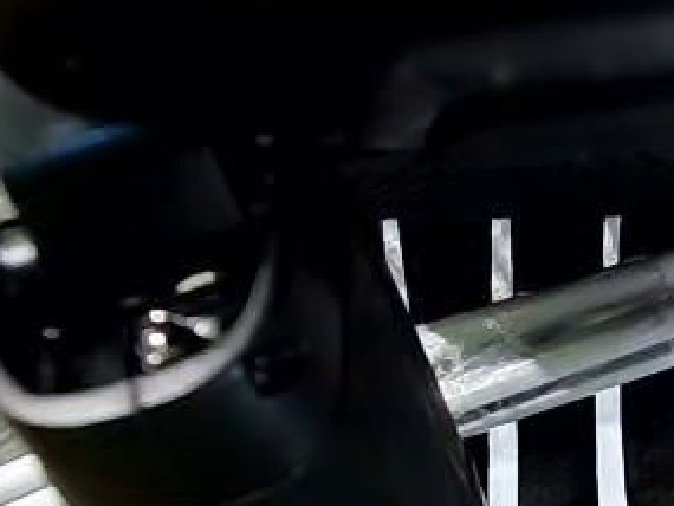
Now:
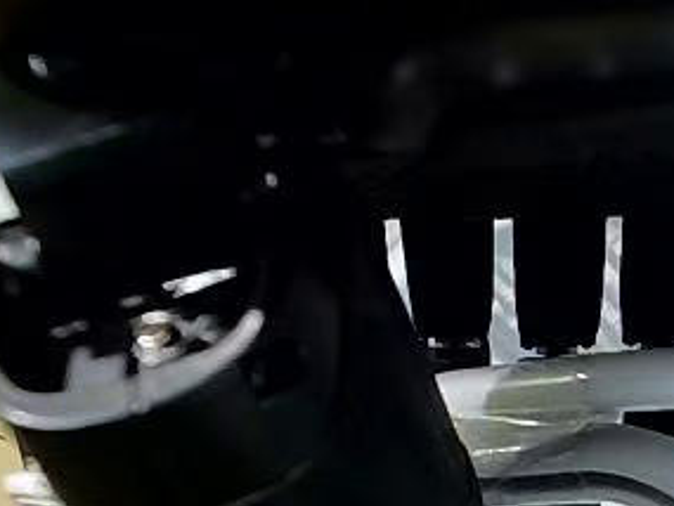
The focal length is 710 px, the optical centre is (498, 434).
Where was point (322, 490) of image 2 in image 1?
on the gripper
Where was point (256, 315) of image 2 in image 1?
on the gripper
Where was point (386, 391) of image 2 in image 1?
on the gripper
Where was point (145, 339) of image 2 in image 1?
on the gripper
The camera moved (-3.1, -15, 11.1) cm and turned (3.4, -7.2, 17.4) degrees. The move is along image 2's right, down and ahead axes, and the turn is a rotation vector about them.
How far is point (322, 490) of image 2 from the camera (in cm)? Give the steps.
In image 1: it moves with the camera, so can't triangulate
Estimated depth ≈ 5.9 cm
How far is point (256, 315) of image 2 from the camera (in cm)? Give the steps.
In image 1: it moves with the camera, so can't triangulate
Estimated depth ≈ 5.5 cm
